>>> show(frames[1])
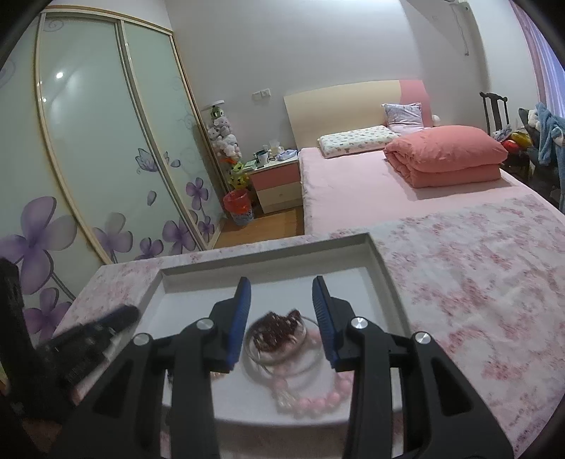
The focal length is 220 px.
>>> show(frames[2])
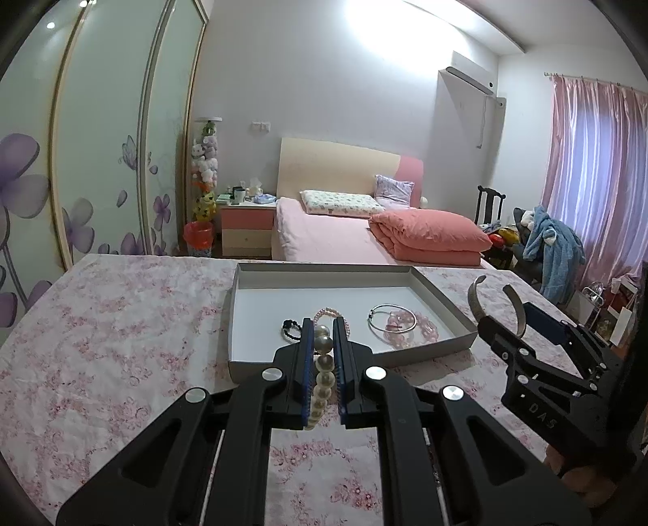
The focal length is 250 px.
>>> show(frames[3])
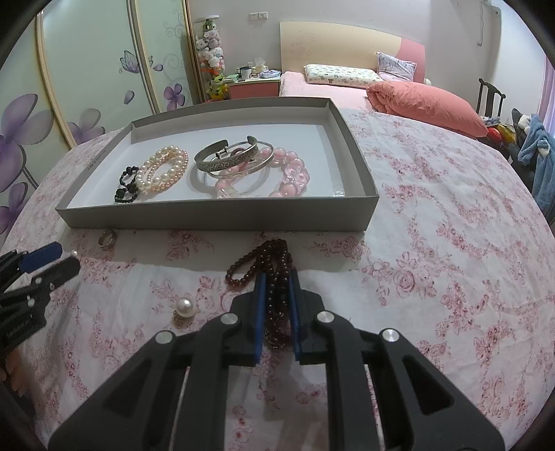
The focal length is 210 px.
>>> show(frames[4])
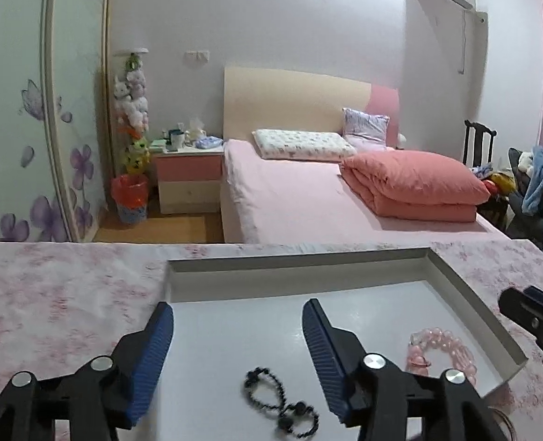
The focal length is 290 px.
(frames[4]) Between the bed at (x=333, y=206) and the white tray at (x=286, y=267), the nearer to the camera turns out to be the white tray.
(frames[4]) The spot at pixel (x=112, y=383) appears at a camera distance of 0.06 m.
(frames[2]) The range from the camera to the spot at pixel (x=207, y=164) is 1.80 m.
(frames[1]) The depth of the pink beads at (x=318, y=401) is 0.13 m.
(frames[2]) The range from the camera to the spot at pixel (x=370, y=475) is 0.15 m.
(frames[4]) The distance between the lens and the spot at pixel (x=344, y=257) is 0.32 m.
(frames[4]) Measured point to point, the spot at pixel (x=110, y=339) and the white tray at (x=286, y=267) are 0.19 m apart.
